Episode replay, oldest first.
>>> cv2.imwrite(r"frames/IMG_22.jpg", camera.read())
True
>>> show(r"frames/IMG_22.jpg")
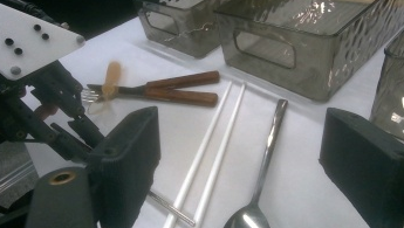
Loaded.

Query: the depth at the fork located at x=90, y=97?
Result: ~0.352 m.
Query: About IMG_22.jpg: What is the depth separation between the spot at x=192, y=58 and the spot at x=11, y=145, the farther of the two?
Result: ~0.966 m.
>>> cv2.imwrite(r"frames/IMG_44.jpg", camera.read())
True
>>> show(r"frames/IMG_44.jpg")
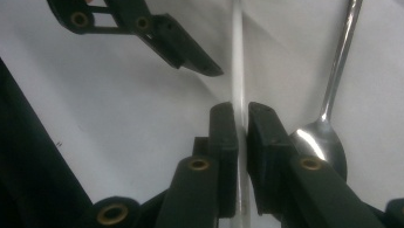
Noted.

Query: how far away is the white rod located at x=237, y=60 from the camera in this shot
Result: ~0.153 m.
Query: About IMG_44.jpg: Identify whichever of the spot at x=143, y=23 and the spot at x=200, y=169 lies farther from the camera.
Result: The spot at x=143, y=23.
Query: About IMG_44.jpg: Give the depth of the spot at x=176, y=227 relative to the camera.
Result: ~0.049 m.
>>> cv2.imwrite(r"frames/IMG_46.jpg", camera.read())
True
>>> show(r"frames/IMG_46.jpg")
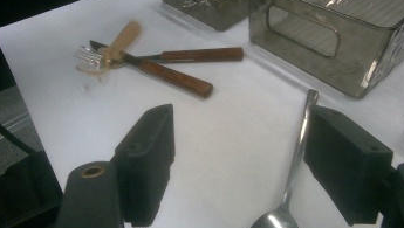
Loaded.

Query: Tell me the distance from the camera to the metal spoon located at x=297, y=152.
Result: ~0.204 m.
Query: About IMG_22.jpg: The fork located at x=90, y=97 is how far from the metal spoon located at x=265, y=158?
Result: ~0.251 m.
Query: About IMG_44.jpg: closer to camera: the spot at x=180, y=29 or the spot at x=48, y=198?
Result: The spot at x=180, y=29.
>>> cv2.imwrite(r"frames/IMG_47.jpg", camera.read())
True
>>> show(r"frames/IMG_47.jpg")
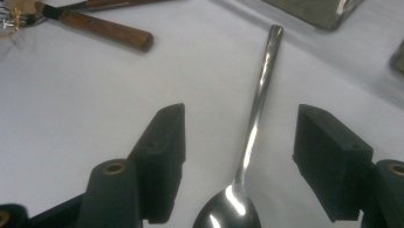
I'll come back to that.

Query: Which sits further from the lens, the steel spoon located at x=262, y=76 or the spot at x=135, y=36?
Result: The spot at x=135, y=36.
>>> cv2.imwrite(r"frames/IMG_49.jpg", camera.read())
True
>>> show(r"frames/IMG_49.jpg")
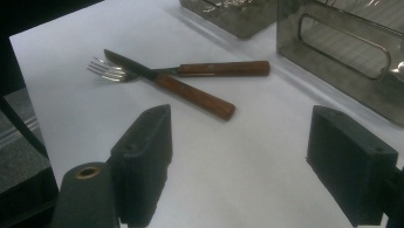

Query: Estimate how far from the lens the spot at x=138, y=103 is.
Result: ~0.269 m.
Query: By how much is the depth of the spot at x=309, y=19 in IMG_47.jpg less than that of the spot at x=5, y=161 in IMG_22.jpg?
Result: 1.094 m.
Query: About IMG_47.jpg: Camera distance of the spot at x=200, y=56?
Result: ~0.197 m.
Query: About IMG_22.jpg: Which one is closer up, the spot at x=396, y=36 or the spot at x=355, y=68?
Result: The spot at x=396, y=36.
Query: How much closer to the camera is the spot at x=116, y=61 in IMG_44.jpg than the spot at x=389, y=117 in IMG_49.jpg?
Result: 0.033 m.
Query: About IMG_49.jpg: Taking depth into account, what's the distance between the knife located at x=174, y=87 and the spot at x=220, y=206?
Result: ~0.128 m.
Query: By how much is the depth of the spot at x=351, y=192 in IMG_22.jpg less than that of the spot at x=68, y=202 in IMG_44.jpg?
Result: 0.057 m.
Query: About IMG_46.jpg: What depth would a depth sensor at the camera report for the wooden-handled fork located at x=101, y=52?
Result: ~0.322 m.
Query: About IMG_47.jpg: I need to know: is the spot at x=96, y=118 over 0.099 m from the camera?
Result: Yes.
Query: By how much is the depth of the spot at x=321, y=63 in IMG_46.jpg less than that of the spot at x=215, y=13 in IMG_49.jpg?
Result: 0.080 m.
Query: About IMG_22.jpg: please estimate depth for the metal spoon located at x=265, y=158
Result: ~0.219 m.
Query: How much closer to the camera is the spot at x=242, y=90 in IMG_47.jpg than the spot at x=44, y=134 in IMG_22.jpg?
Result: 0.047 m.
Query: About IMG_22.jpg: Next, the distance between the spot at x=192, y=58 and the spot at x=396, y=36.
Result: ~0.258 m.
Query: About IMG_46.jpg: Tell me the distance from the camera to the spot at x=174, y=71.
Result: ~0.278 m.
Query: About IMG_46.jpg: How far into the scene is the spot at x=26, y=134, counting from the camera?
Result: ~1.135 m.
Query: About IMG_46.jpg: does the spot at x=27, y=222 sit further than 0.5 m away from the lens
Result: No.
